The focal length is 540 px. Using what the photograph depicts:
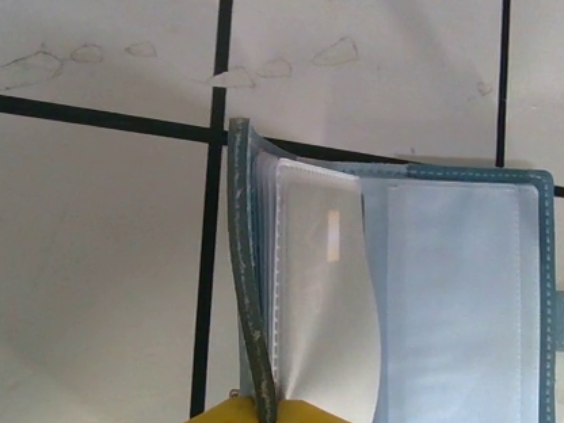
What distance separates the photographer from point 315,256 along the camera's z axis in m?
0.10

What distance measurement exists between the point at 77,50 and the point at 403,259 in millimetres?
102

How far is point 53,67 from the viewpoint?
0.12m

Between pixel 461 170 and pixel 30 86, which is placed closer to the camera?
pixel 30 86

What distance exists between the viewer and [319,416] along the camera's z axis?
0.08 meters

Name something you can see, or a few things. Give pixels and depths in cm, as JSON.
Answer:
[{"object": "small teal-blue folding card holder", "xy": [460, 327], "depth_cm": 16.2}, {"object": "white tiled table", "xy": [26, 15], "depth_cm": 12.0}]

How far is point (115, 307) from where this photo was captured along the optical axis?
0.12 metres

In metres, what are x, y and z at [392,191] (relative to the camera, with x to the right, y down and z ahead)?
(0.032, -0.006, 0.157)

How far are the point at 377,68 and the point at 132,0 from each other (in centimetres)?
7.3

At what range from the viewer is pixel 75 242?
12.2cm

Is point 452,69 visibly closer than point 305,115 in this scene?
No

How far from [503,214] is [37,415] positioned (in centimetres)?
14.5

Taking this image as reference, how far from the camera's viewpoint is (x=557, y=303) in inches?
7.19

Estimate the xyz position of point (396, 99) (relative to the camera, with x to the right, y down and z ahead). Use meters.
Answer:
(0.034, -0.033, 0.165)

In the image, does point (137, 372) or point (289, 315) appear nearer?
point (289, 315)

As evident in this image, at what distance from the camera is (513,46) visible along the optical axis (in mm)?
188

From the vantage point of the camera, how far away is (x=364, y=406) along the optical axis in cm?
10.9
